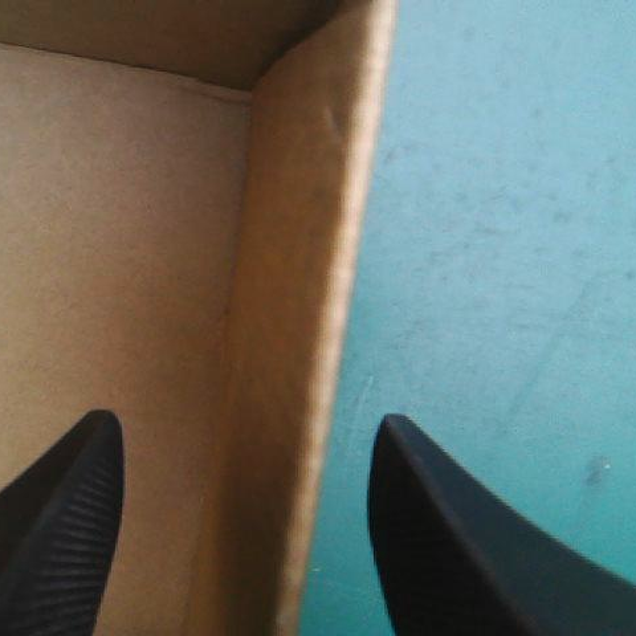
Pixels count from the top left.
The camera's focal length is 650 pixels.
Relative to my fingers, the box at (x=89, y=206) is on my left.
The approach-axis offset between the TCP and the box at (x=89, y=206) is 2.6 inches.
In the gripper's camera frame, the direction toward the box at (x=89, y=206) is up.
